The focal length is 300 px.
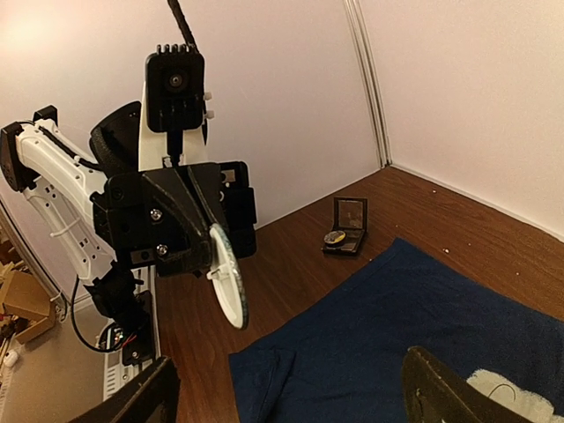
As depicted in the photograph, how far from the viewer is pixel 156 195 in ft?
0.50

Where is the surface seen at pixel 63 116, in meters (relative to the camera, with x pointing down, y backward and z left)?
(-0.201, -0.504, 0.483)

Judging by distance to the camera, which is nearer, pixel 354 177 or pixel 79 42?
pixel 79 42

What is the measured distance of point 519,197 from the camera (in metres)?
0.48

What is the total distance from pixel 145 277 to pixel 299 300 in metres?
0.40

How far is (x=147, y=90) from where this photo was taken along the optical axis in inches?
6.10

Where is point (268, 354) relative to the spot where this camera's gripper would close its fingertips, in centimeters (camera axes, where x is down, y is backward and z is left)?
(15.4, -30.3, 2.8)

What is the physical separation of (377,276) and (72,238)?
505mm

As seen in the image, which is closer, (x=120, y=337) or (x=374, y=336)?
(x=374, y=336)

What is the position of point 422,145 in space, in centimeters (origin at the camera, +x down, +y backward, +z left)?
(-16.3, -70.7, -35.1)

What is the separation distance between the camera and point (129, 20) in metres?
0.49

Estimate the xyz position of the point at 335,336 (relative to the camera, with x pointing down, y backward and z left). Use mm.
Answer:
(183, -402, -70)

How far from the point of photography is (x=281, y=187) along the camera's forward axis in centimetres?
78.0

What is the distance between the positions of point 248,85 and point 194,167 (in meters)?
0.55

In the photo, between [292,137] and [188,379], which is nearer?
[188,379]

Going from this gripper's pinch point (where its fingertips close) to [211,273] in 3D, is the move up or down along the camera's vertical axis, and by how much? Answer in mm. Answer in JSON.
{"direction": "up", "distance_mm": 26}

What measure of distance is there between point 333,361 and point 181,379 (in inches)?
9.36

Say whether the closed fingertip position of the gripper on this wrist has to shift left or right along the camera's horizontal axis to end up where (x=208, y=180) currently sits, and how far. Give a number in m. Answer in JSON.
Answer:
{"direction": "left", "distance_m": 0.045}

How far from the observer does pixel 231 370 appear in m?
0.39

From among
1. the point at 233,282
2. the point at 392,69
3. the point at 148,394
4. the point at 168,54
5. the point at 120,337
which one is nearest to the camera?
the point at 148,394

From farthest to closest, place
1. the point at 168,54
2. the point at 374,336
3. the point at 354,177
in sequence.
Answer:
the point at 354,177, the point at 374,336, the point at 168,54

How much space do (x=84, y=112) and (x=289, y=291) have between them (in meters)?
0.57

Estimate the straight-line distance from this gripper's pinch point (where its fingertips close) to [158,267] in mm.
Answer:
111

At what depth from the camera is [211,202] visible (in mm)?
143

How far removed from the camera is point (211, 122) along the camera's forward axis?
2.123 ft

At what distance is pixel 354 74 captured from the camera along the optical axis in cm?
75.0

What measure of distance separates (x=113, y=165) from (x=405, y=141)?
2.398 ft
